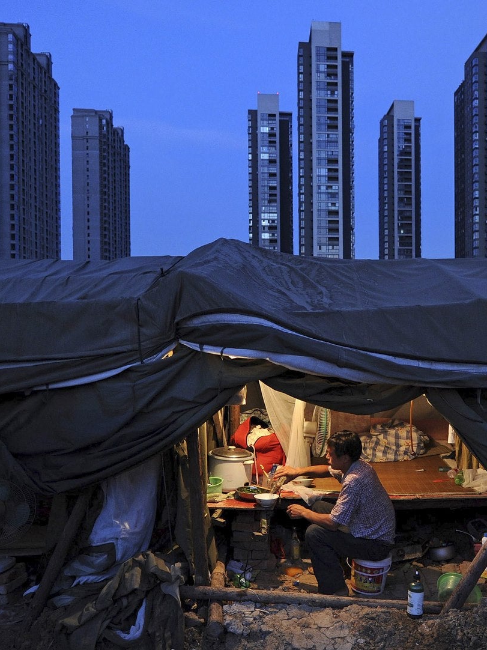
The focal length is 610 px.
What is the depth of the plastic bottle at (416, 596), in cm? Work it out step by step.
Endpoints: (416, 569), (415, 618)
Physical size ~ 38.9 cm
Size in pixels = sqrt((416 - 415)**2 + (618 - 569)**2) = 49 px
Depth = focal length * physical size / size in pixels = 610 * 38.9 / 49 = 484.3 cm
